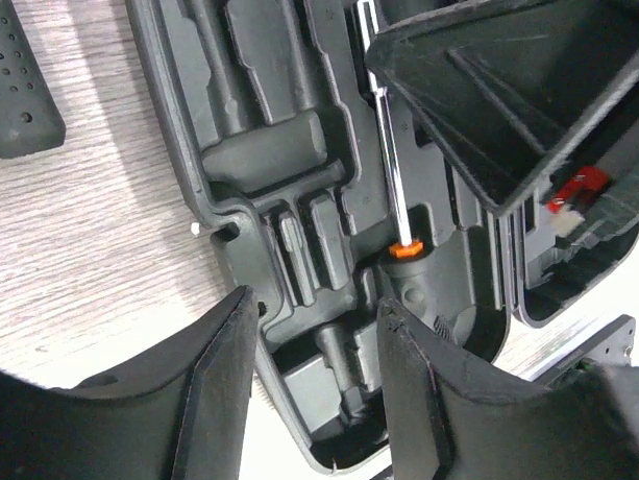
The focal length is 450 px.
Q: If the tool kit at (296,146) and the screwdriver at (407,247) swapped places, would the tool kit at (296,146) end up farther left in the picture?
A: no
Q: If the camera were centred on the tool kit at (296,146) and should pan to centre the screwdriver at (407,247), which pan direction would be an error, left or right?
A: left
